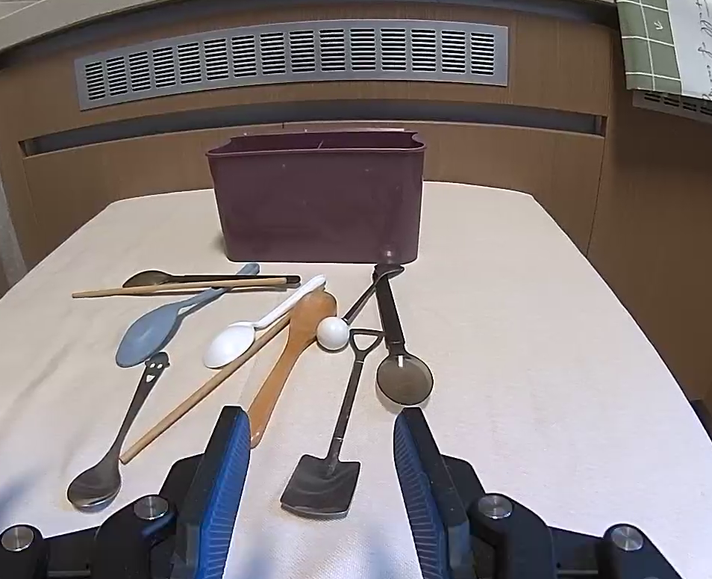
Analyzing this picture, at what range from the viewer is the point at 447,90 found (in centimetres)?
53.7

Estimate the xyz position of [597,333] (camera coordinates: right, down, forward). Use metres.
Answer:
(0.183, 0.032, 0.312)

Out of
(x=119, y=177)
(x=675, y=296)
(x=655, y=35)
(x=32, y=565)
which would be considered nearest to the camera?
(x=32, y=565)

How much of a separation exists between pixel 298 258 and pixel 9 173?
0.582 metres

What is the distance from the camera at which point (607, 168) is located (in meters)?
0.568

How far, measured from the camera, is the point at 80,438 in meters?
0.226

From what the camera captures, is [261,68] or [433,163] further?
[433,163]

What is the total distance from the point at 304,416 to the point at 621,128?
0.578 meters

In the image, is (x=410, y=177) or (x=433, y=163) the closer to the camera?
(x=410, y=177)

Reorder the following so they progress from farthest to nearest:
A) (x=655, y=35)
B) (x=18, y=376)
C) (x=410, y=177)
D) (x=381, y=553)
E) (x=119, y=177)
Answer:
(x=119, y=177) > (x=655, y=35) > (x=410, y=177) > (x=18, y=376) > (x=381, y=553)

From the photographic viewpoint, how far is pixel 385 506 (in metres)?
0.198

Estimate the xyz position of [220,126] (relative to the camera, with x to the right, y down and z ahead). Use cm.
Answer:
(-18.0, -22.1, 57.5)

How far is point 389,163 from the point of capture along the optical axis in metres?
0.362

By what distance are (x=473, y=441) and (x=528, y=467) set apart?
33 millimetres

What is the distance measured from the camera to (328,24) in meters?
0.500

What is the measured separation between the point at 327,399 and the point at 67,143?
0.605m

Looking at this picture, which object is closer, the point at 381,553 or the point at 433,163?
the point at 381,553

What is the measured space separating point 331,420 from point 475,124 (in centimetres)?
45.7

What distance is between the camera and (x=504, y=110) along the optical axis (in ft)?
1.806

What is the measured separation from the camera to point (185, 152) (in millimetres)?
586

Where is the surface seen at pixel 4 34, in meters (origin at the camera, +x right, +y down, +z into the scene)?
(-0.514, -0.391, 0.456)

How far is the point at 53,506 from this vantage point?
18.0 cm

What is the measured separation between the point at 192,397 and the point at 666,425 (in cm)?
29.5
